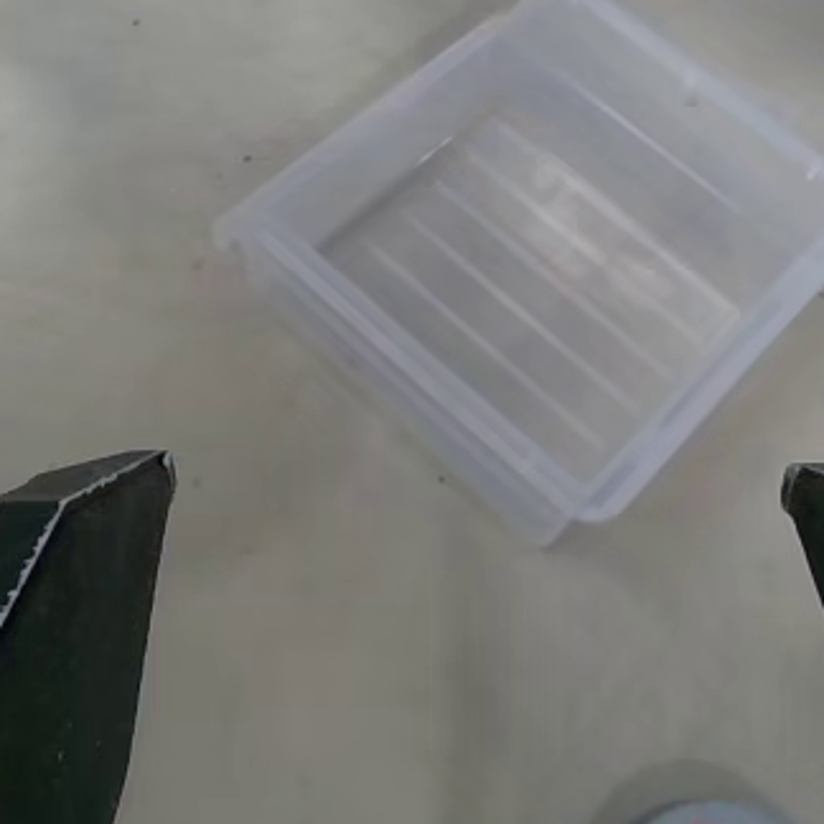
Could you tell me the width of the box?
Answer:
11.1 centimetres
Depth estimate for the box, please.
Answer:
24.7 centimetres
